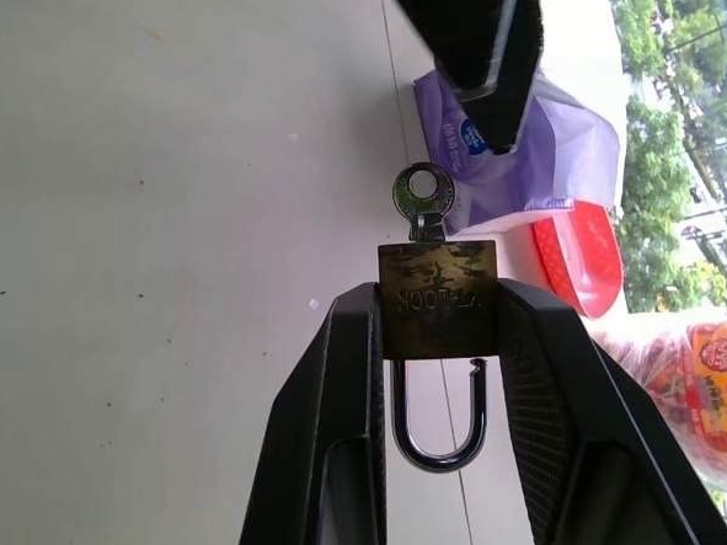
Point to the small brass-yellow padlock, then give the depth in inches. <437, 297>, 3.8 inches
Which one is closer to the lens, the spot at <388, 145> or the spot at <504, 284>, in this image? spot at <504, 284>
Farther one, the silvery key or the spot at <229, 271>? spot at <229, 271>
